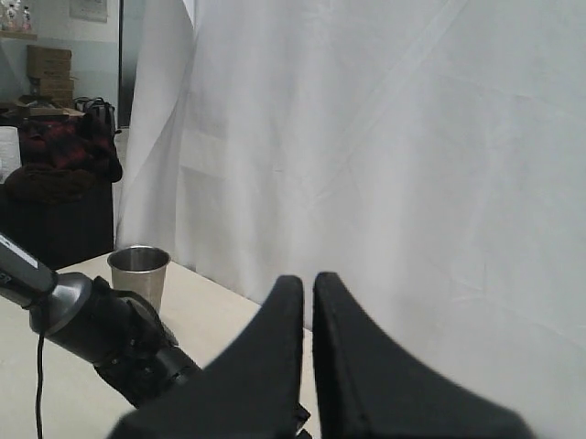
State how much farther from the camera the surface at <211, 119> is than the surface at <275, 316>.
0.741 m
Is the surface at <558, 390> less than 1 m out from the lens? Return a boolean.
true
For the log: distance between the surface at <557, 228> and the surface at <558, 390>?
0.233 m
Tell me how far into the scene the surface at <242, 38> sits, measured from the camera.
0.766 m
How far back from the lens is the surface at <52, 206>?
0.903 m
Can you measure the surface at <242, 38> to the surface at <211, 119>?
0.155 m
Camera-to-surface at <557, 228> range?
0.584 m
